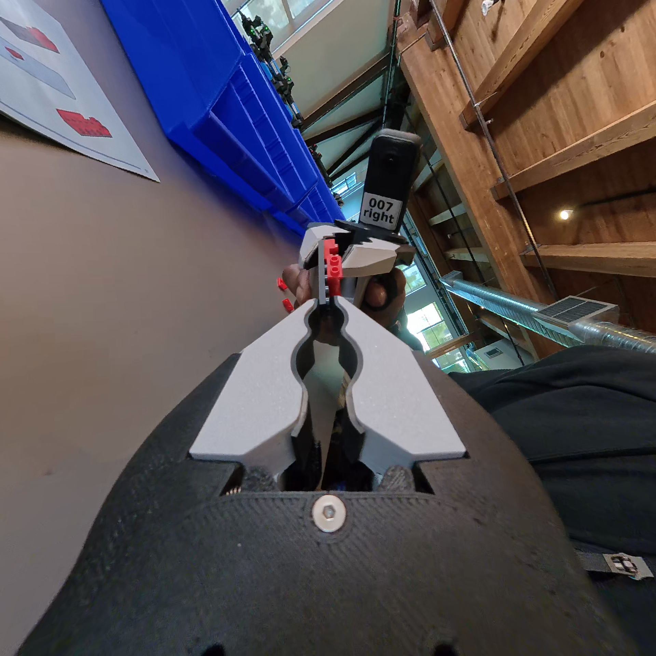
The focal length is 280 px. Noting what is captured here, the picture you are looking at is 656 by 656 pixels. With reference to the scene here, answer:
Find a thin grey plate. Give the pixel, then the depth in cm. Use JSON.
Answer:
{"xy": [322, 275], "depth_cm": 14.5}

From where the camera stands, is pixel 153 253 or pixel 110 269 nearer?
pixel 110 269

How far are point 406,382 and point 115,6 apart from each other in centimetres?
45.3

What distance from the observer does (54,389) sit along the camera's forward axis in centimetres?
9.8

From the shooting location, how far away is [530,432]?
0.24m

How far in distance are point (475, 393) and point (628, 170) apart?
12.737ft

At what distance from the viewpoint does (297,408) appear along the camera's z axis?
7.5 cm

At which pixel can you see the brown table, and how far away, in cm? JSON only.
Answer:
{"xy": [142, 284], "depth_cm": 15.6}

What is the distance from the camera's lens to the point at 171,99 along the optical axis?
0.26 metres

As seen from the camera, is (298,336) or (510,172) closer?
(298,336)

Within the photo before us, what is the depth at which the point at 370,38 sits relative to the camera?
410.5cm

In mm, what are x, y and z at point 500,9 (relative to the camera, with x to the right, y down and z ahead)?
(1903, -3521, 3045)

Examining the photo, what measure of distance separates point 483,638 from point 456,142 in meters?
5.58

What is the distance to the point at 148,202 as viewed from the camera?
19.6 cm

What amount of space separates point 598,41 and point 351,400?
4.03 metres

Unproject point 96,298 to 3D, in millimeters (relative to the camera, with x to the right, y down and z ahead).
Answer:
(-107, -14, 128)

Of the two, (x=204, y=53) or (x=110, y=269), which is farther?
(x=204, y=53)

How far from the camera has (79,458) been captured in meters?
0.10

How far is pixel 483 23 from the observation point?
3331 mm
